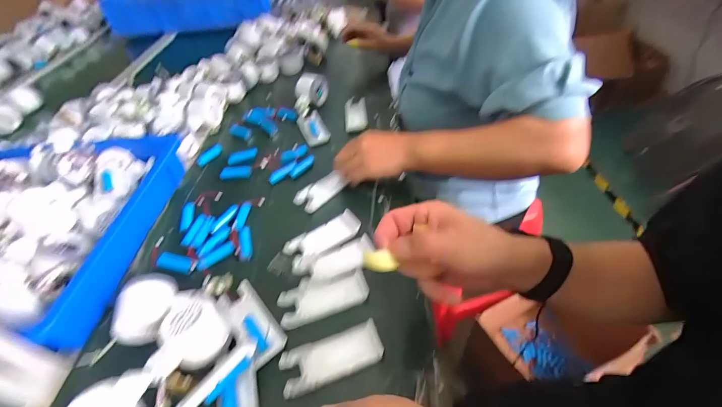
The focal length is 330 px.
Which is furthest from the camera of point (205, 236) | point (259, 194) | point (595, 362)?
point (595, 362)

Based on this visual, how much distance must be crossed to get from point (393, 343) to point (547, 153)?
0.328m

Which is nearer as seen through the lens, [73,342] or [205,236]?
[73,342]

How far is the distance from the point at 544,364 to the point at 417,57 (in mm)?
1009

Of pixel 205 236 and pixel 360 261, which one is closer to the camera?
pixel 360 261

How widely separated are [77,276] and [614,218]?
1841 mm

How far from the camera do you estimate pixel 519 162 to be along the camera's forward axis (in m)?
0.416

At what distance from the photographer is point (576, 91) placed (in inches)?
16.05

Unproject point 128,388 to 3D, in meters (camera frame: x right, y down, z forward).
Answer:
(-0.217, 0.173, 0.307)

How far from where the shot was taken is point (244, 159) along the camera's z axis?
0.617m

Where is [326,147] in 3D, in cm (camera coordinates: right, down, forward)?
(-6.9, -11.2, 65.3)

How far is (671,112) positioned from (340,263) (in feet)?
5.915

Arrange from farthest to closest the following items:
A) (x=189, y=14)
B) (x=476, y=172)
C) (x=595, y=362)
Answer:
(x=189, y=14) → (x=595, y=362) → (x=476, y=172)

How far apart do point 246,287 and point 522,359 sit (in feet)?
3.286

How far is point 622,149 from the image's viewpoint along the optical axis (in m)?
1.648

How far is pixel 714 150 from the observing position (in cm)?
124.6

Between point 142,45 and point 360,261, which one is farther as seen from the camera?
point 142,45

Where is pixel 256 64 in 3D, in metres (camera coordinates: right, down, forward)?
(-0.275, -0.366, 0.866)

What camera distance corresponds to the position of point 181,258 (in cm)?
45.7

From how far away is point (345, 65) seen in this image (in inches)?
33.58

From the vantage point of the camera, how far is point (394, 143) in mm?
477

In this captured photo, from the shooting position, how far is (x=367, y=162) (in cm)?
48.8

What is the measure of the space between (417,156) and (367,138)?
8.2 centimetres
